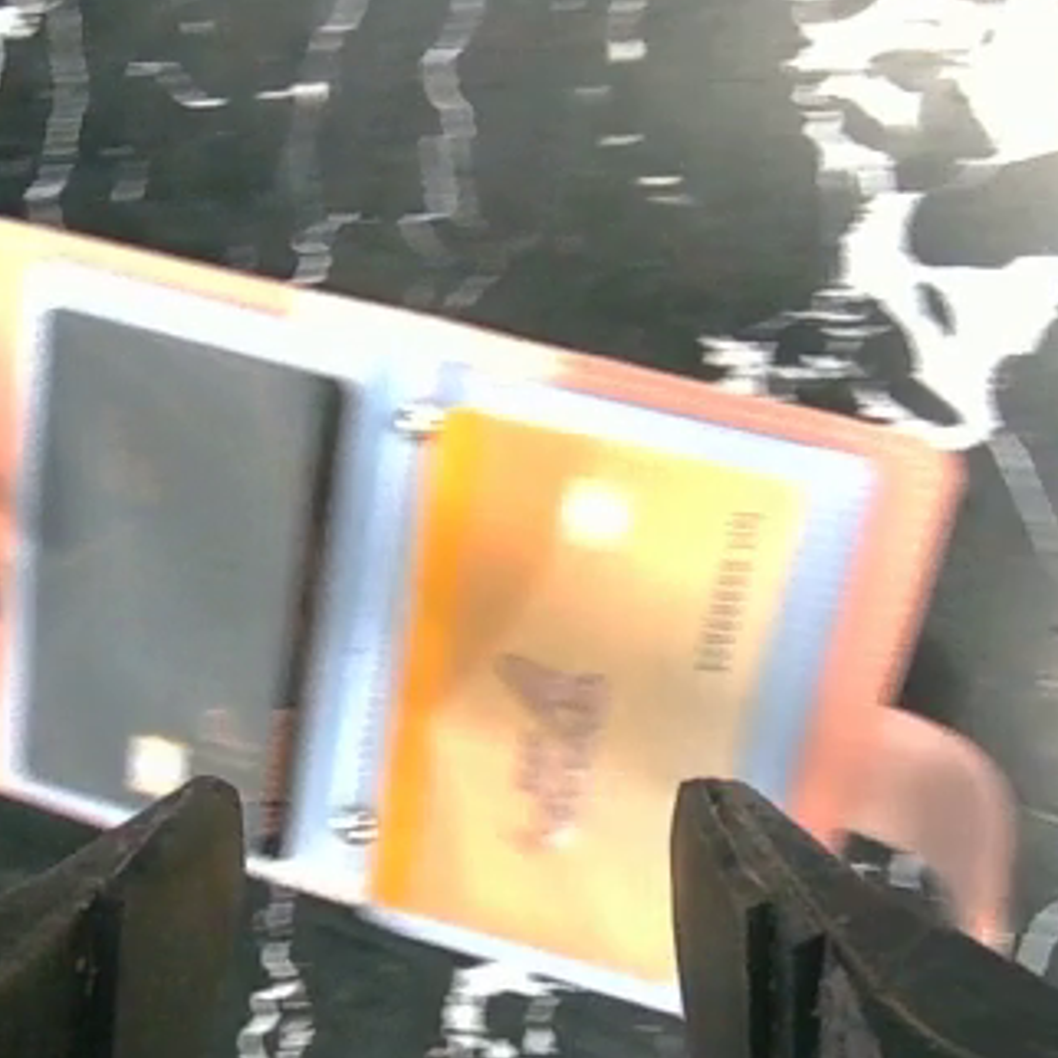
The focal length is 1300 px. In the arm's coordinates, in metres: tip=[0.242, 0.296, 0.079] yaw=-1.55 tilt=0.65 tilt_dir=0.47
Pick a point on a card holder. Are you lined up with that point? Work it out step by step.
Card holder: at (510, 586)
Where the gripper would land if lowered straight down: (583, 652)
Error right in the picture ≈ -0.012 m
Error up in the picture ≈ 0.009 m
Picture right, in the arm's axes = (cos(yaw), sin(yaw)) = (cos(-1.55), sin(-1.55)) = (0.021, -1.000)
Picture up, in the arm's axes = (-sin(yaw), cos(yaw)) = (1.000, 0.021)
Move = error right × picture right + error up × picture up = -0.012 × (0.021, -1.000) + 0.009 × (1.000, 0.021) = (0.009, 0.012) m
Goal = tip + move = (0.242, 0.296) + (0.009, 0.012) = (0.251, 0.308) m
Length of the move = √(0.009² + 0.012²) = 0.015 m
Lined up (within 0.02 m)? 0.015 < 0.02, so yes
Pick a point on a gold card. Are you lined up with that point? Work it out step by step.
Gold card: at (599, 579)
Where the gripper would land if lowered straight down: (583, 652)
Error right in the picture ≈ 0.002 m
Error up in the picture ≈ 0.012 m
Picture right, in the arm's axes = (cos(yaw), sin(yaw)) = (cos(-1.55), sin(-1.55)) = (0.021, -1.000)
Picture up, in the arm's axes = (-sin(yaw), cos(yaw)) = (1.000, 0.021)
Move = error right × picture right + error up × picture up = 0.002 × (0.021, -1.000) + 0.012 × (1.000, 0.021) = (0.012, -0.002) m
Goal = tip + move = (0.242, 0.296) + (0.012, -0.002) = (0.254, 0.294) m
Length of the move = √(0.012² + (-0.002)²) = 0.012 m
Lined up (within 0.02 m)? 0.012 < 0.02, so yes
